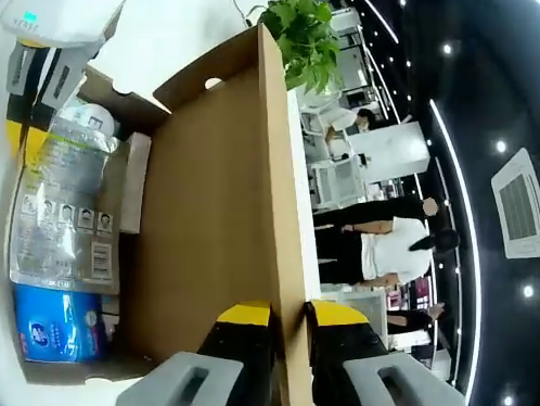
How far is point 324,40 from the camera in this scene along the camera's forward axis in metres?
0.48

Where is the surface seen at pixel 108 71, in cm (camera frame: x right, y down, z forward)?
(-25.1, -19.9, 24.2)

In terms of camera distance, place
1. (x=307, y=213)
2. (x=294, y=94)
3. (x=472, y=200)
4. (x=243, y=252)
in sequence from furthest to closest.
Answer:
(x=472, y=200), (x=294, y=94), (x=307, y=213), (x=243, y=252)

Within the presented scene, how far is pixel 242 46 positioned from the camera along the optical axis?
0.18 meters

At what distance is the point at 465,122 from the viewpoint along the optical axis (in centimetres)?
246.0

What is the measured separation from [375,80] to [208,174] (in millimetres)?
5905

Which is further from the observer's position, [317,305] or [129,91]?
[129,91]

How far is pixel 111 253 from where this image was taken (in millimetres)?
177

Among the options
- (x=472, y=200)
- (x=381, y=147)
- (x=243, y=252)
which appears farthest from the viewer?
(x=381, y=147)

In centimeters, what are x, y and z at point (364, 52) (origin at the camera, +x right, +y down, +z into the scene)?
(230.7, -374.2, 443.2)

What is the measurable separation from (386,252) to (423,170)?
13.135 ft

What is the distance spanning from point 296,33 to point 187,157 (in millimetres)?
484

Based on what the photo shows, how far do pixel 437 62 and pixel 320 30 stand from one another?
12.802ft

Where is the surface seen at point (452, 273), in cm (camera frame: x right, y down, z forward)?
(382.0, 151.4, 352.4)

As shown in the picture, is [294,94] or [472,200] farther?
[472,200]

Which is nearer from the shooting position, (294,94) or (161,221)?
(161,221)

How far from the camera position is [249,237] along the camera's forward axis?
0.15 metres

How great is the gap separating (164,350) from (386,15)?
5569 mm

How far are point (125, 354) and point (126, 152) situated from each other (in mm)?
227

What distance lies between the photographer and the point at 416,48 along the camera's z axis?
281.5cm

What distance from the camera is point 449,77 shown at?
2.43 meters

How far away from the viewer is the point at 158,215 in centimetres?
20.8

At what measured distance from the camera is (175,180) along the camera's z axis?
208mm
